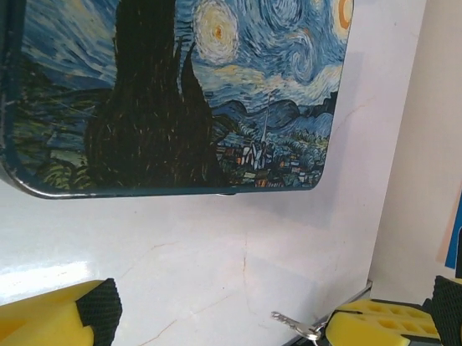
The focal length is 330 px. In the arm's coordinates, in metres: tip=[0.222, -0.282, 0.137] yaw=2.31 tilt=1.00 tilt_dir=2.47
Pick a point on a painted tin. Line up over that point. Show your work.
Painted tin: pixel (162, 83)
Where the gripper would land: (63, 205)
Offset right in the picture: about 0.007 m
Offset up in the picture: about 0.058 m
Picture right, in the arm's axes = (cos(yaw), sin(yaw)) = (cos(2.31), sin(2.31)) = (-0.674, 0.739)
Picture up, in the arm's axes = (-sin(yaw), cos(yaw)) = (-0.739, -0.674)
Move = offset right * picture right + offset up * picture up = 0.007 * (-0.674, 0.739) + 0.058 * (-0.739, -0.674) = (-0.048, -0.034) m
Goal = tip + move = (0.222, -0.282) + (-0.048, -0.034) = (0.174, -0.316) m
Length of the move = sqrt((-0.048)^2 + (-0.034)^2) = 0.059 m
Lined up before moving (within 0.02 m)? 0.059 >= 0.02, so no
